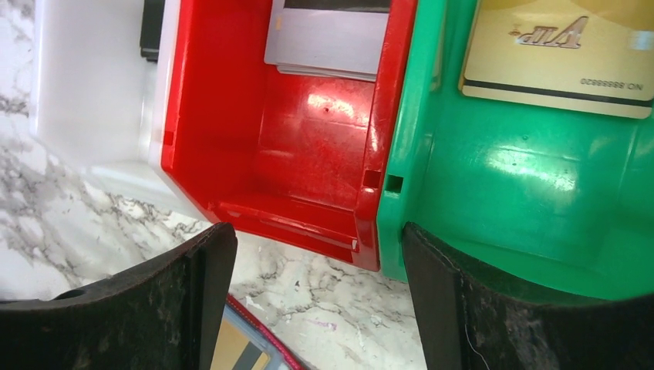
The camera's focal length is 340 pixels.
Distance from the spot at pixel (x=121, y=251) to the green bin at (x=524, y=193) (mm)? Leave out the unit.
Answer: 332
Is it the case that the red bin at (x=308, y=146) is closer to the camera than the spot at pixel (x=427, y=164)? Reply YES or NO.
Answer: NO
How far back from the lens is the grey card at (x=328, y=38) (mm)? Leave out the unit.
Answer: 208
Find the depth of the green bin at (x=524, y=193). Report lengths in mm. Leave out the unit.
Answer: 185
